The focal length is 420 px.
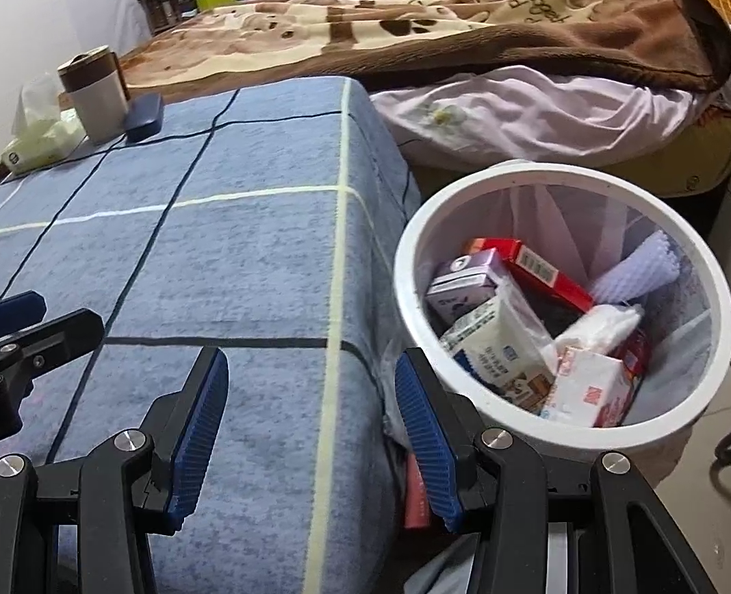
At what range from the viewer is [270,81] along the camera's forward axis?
672 millimetres

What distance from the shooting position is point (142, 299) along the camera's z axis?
0.898 feet

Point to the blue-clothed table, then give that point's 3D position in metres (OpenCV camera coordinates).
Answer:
(235, 239), at (-0.098, -0.043, 0.309)

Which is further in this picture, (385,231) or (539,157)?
(539,157)

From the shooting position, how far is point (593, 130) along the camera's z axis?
1.886 feet

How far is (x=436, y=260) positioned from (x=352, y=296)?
7.6 cm

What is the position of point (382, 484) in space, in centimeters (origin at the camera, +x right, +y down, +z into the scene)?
(1.4, 11.8, 24.6)

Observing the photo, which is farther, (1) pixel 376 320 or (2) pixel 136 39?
(2) pixel 136 39

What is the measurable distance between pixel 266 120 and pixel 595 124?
1.699ft

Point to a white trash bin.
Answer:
[718,280]

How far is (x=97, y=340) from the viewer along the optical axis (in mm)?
154

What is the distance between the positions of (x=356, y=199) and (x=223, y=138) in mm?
202

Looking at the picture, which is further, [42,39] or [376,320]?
[42,39]

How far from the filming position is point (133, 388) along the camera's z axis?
221 millimetres

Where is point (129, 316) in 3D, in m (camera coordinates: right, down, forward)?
(-0.164, 0.017, 0.262)

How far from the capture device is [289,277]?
10.91 inches

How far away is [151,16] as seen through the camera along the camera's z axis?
1969 mm

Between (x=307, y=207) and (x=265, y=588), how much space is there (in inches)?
10.43

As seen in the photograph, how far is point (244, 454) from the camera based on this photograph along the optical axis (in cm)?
19.4
